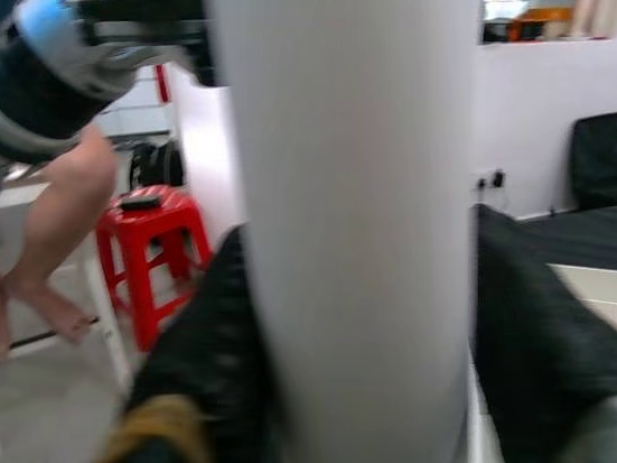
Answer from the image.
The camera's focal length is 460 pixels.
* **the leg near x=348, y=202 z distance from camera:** 5.3cm
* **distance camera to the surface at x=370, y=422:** 6.1cm
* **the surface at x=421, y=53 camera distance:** 5.2cm
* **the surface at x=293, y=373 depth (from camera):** 6.2cm
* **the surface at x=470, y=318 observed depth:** 6.5cm
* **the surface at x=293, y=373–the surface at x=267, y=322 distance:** 0.8cm
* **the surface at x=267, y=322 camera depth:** 6.3cm
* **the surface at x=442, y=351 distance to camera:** 6.0cm
